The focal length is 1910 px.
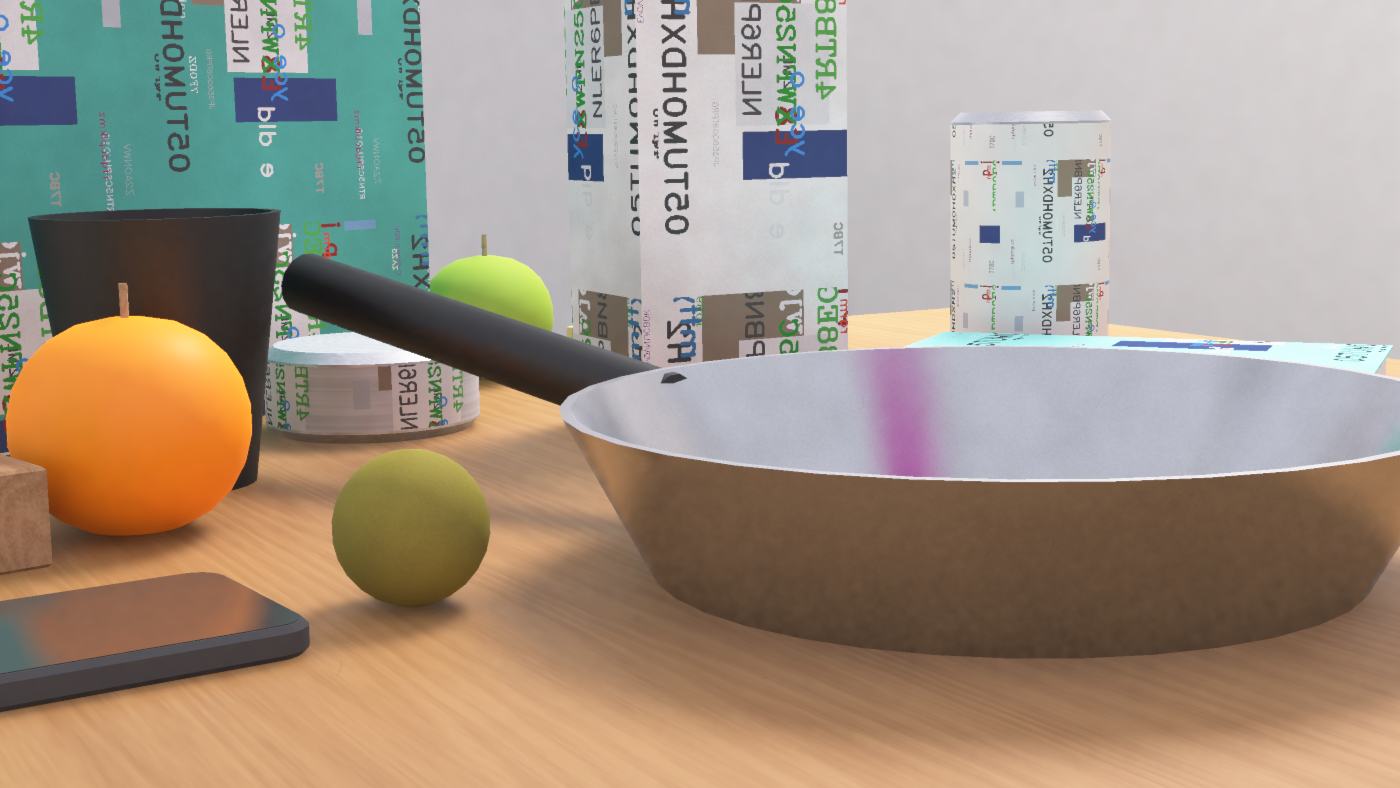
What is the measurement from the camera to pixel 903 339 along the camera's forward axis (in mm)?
1043

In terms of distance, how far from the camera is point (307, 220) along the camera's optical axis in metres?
0.815

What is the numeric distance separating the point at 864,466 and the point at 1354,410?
151 mm

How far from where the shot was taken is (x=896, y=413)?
62.2cm

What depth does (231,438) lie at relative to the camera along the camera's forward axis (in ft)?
1.847

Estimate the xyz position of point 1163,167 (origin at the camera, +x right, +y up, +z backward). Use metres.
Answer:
(0.840, 0.410, -3.454)

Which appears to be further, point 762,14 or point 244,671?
point 762,14

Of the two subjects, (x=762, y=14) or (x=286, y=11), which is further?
(x=286, y=11)

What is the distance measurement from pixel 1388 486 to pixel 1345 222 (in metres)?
2.972

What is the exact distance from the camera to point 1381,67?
3159mm

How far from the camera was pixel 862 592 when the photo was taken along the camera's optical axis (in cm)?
42.9

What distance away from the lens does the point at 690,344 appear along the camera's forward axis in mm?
723

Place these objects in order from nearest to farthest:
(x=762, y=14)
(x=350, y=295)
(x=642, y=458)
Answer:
(x=642, y=458) < (x=350, y=295) < (x=762, y=14)

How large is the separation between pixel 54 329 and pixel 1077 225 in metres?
0.396

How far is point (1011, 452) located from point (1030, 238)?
17.8 centimetres

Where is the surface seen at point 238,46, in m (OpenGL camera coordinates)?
(-0.189, 0.142, -0.781)

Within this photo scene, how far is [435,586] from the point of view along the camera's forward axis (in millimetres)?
472
